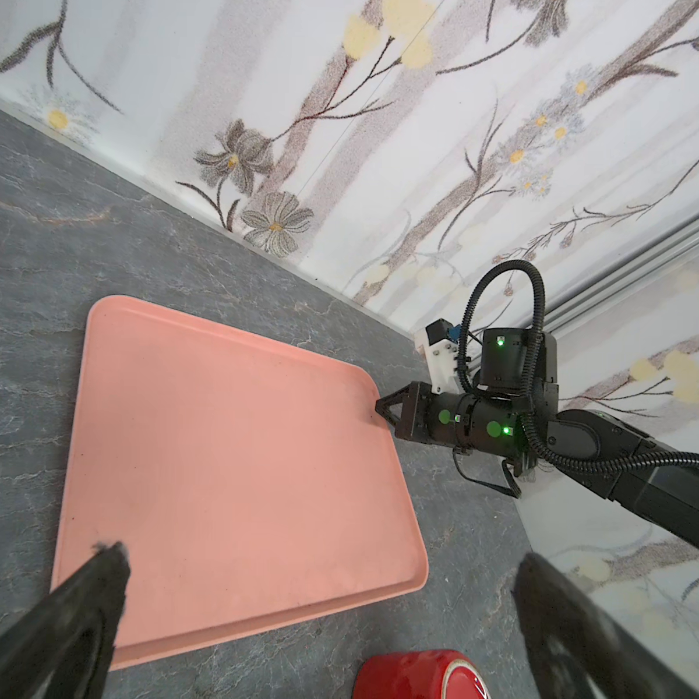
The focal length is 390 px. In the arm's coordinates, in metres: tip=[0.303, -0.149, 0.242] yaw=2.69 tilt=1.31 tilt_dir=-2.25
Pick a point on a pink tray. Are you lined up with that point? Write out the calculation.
Pink tray: at (235, 467)
Spot straight below the gripper: (48, 674)
Gap right in the picture ~ 0.094 m
Gap up in the picture ~ 0.147 m
Picture right, in the arm's axes = (cos(yaw), sin(yaw)) = (cos(2.69), sin(2.69)) = (-0.900, 0.436)
Picture up, in the arm's axes = (-sin(yaw), cos(yaw)) = (-0.436, -0.900)
Move = gap right * picture right + gap up * picture up = 0.094 * (-0.900, 0.436) + 0.147 * (-0.436, -0.900) = (-0.149, -0.091) m
Goal = tip + move = (0.303, -0.149) + (-0.149, -0.091) = (0.154, -0.240) m
Length of the move = sqrt((-0.149)**2 + (-0.091)**2) = 0.175 m
Lined up (within 0.02 m)? 0.175 >= 0.02, so no
